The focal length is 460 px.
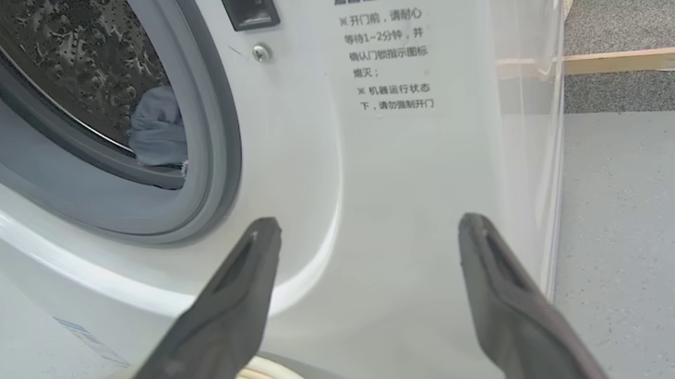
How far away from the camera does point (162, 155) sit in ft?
1.42

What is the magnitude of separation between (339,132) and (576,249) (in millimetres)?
552

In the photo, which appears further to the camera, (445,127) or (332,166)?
(332,166)

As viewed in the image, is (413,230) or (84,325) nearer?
(413,230)

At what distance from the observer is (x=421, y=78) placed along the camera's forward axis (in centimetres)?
16.0

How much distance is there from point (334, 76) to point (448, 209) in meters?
0.08

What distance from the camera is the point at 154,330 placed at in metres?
0.48

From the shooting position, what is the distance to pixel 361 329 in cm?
30.6

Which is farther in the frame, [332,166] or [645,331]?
[645,331]

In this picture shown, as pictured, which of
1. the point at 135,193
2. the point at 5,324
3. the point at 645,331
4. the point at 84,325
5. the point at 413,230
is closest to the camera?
the point at 413,230

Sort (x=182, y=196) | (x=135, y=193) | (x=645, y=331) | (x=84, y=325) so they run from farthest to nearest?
1. (x=84, y=325)
2. (x=645, y=331)
3. (x=135, y=193)
4. (x=182, y=196)

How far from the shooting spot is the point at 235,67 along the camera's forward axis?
0.715 ft

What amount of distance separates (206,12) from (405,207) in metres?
0.12

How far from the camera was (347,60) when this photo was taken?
16.6 cm

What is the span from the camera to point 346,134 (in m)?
0.19

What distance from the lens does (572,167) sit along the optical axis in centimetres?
72.5

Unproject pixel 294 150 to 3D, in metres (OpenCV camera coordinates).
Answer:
(-0.023, -0.020, 0.241)

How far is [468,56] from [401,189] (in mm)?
71

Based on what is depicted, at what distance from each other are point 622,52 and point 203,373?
875mm

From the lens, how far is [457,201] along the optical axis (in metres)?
0.19

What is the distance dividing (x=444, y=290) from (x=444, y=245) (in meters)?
0.04

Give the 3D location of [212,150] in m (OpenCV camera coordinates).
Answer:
(-0.072, -0.022, 0.265)

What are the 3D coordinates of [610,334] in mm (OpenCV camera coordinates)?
(322, 172, 524)
